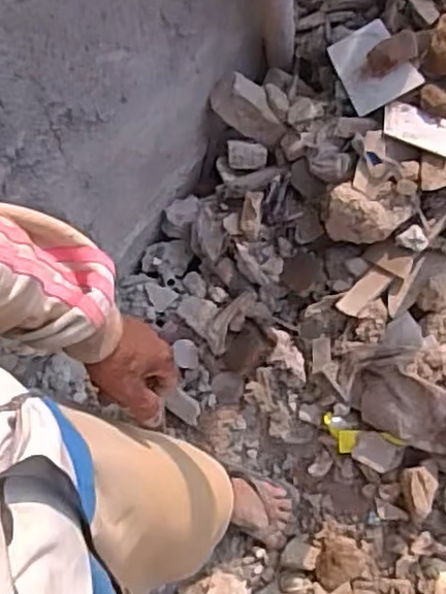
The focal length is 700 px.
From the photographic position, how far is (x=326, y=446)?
1.314 meters

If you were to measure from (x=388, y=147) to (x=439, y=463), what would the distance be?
22.65 inches

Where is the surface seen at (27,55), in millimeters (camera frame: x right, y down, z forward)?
(-231, -288, 842)

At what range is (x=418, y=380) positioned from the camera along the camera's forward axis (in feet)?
3.804

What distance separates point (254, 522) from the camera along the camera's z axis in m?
1.297

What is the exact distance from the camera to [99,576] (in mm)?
536

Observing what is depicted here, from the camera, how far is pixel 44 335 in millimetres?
534

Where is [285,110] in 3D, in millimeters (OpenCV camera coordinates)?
(126, -369, 1372)

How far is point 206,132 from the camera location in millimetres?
1431

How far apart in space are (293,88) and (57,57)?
685 mm

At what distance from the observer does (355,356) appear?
123.7 cm

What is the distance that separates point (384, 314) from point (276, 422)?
0.302 metres

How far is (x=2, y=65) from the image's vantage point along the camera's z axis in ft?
2.668

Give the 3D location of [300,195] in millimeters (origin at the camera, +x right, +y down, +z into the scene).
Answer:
(155, -200, 1360)

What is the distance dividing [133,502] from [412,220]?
80.4cm

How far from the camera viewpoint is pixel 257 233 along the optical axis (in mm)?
1364
